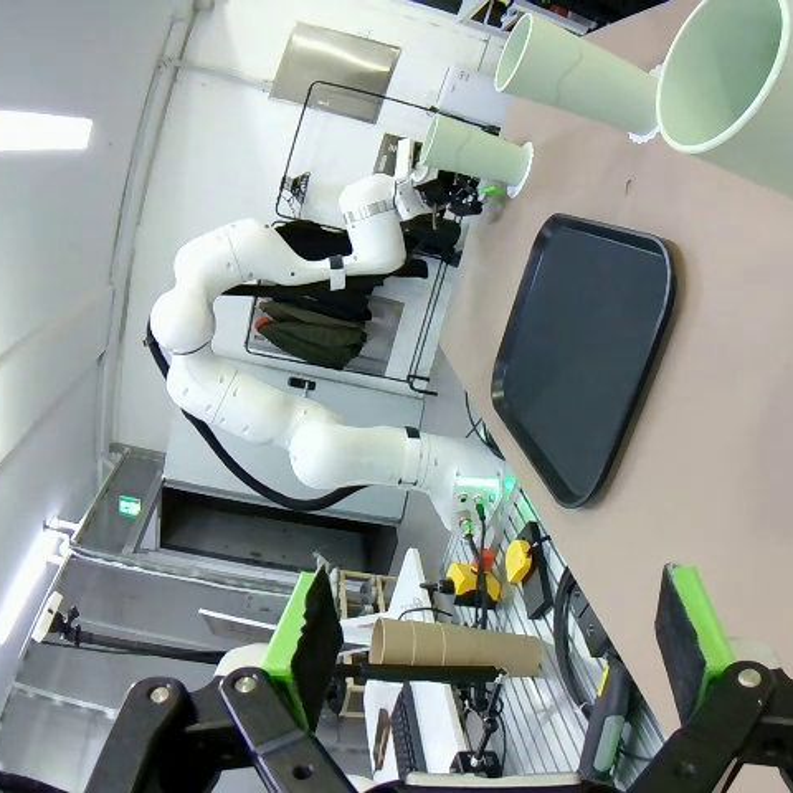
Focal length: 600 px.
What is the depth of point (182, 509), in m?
5.164
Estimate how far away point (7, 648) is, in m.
2.352
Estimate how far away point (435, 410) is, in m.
4.417
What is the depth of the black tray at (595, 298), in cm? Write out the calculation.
Actual size ≈ 26.5 cm
Opposite edges: (540, 473), (619, 228)
Size in pixels = √((619 - 540)² + (473 - 228)²) = 257 px
Distance = focal length × actual size / size in pixels = 600 × 26.5 / 257 = 61.9 cm
